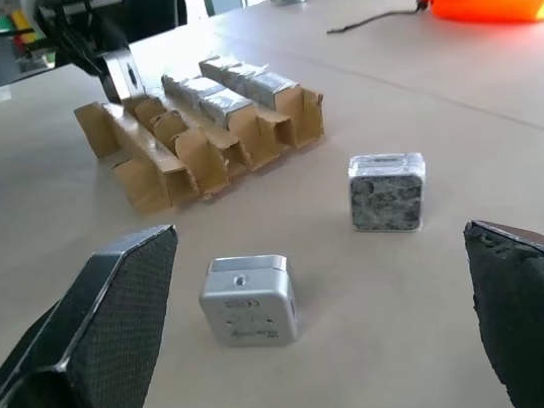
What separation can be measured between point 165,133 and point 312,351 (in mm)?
221

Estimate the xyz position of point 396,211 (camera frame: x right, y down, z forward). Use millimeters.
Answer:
(73, 4, 232)

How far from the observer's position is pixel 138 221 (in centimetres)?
31.0

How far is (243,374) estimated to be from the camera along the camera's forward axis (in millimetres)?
188

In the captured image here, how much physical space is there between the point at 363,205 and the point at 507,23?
423 mm

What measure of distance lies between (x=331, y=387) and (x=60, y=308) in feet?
0.457

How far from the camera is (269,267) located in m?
0.187

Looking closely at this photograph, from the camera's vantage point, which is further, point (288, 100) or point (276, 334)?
point (288, 100)

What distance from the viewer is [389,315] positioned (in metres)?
0.196

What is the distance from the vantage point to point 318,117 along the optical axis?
0.331 meters

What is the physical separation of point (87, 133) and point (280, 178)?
0.666ft

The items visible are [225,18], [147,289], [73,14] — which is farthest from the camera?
[225,18]

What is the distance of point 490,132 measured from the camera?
0.316m

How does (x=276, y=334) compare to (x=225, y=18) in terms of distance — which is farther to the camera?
(x=225, y=18)

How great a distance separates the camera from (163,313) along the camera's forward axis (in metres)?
0.093

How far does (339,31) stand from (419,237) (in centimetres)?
45.3

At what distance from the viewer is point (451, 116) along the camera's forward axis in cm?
34.6

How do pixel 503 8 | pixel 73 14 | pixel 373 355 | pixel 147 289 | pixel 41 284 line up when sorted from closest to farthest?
pixel 147 289
pixel 373 355
pixel 41 284
pixel 73 14
pixel 503 8

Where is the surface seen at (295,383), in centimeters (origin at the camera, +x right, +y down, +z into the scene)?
(1.1, 8.1, 17.8)

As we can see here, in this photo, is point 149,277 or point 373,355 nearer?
point 149,277

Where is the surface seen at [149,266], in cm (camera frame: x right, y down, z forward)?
(-2.6, 1.3, 8.5)

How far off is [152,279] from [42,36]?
37.9cm

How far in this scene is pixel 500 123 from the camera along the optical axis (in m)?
0.324
